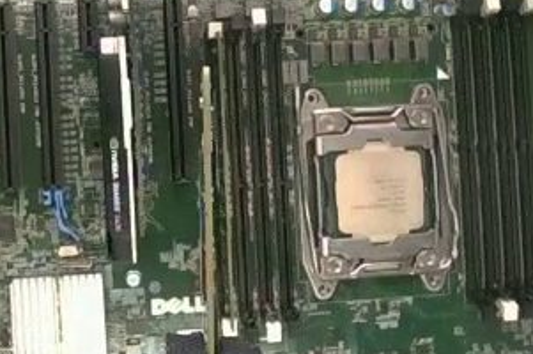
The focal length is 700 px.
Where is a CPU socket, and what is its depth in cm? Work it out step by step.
Location: (374, 176)
Opposite edges: (373, 107), (382, 275)
Size in the image = √((382 − 373)² + (275 − 107)²) = 168 px
True size ≈ 8.2 cm
Depth = focal length × true size ÷ size in the image = 700 × 8.2 ÷ 168 = 34.2 cm
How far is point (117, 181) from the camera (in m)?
0.272
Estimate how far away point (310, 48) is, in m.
0.344
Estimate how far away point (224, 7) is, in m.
0.343
